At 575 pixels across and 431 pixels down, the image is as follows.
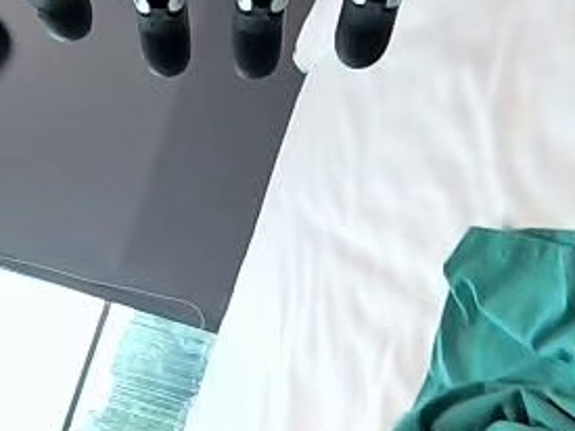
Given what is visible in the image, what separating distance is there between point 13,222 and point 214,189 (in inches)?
22.46

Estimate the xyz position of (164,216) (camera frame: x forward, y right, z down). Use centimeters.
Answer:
(174.7, -34.8, 0.3)

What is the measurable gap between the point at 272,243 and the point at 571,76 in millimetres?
583

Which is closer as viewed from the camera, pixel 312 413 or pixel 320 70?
pixel 312 413

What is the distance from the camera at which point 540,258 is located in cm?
35.7

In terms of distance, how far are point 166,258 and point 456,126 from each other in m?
1.369

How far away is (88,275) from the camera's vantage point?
69.77 inches

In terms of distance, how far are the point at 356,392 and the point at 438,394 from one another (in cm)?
16.9

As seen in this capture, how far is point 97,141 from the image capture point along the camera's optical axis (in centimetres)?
165.2

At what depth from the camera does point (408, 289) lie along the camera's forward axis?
516 millimetres

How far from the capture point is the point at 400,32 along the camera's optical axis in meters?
0.712

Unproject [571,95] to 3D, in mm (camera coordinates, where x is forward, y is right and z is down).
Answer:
(402, 169, -72)

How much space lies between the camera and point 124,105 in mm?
1633

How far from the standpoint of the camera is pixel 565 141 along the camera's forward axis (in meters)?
0.396

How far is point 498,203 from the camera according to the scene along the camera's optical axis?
43.8cm

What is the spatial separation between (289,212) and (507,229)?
1.680 ft

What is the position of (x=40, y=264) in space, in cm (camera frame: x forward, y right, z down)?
(174.2, -70.5, 14.1)

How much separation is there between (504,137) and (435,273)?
108 millimetres

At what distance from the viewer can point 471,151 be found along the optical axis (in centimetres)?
48.9
